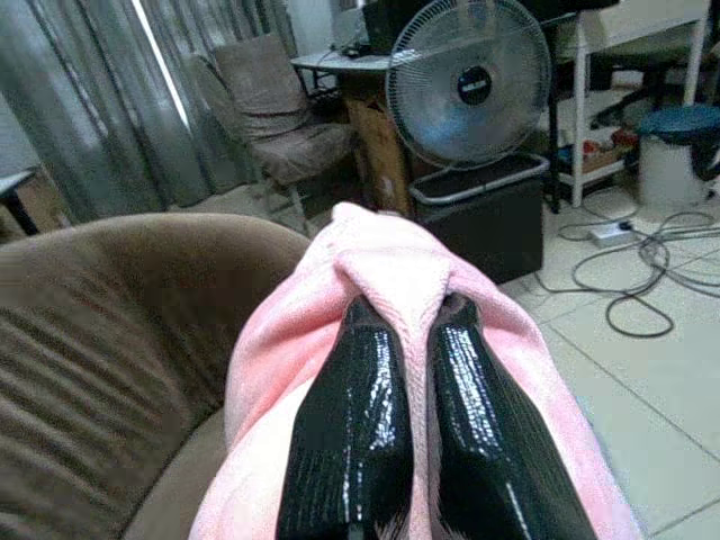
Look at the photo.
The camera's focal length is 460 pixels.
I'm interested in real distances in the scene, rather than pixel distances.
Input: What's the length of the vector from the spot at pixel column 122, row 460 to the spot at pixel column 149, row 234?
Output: 322 mm
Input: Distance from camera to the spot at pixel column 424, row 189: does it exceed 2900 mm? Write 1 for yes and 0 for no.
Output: 0
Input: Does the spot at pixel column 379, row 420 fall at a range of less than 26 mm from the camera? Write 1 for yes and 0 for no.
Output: 0
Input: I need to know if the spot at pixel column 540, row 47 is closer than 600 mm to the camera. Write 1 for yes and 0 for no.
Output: 0
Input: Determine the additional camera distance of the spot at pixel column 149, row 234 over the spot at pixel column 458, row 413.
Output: 638 mm
